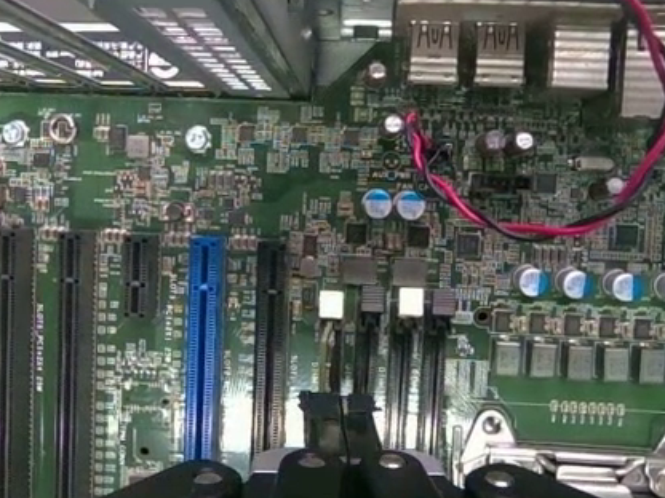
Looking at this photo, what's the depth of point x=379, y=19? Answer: 6.3in
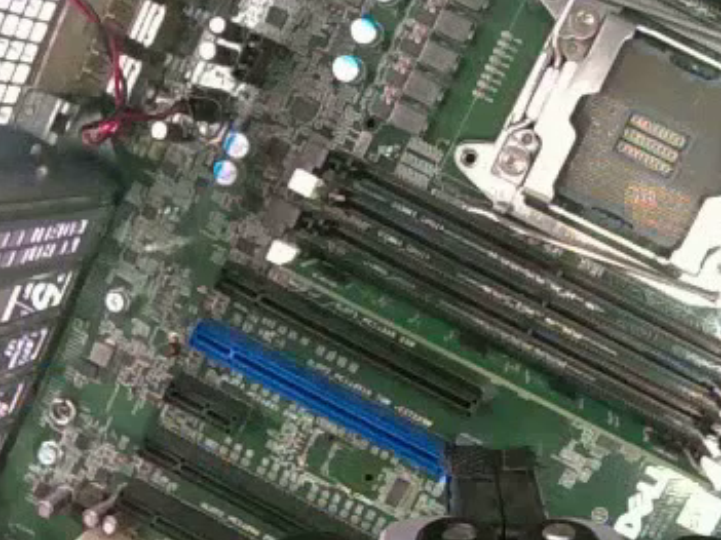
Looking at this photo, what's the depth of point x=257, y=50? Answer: 12.3in
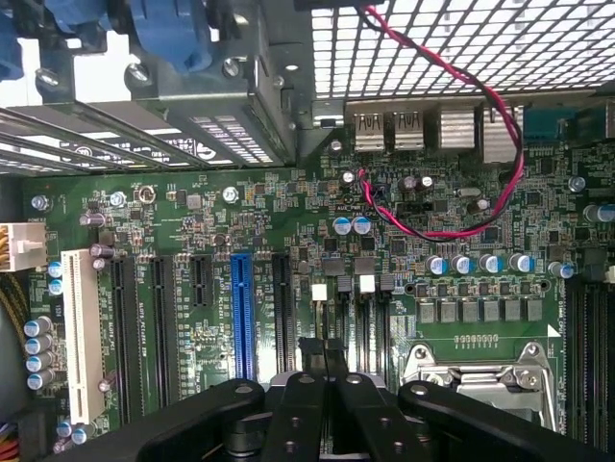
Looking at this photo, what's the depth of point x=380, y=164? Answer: 7.4in
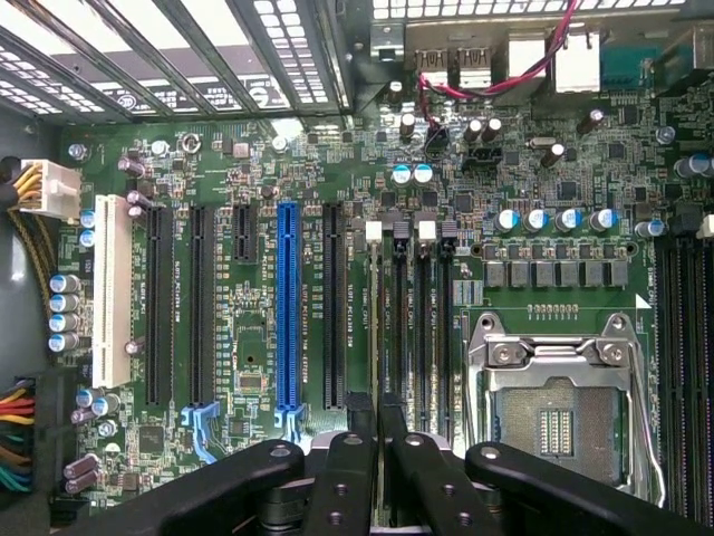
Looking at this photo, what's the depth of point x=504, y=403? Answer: 7.5in
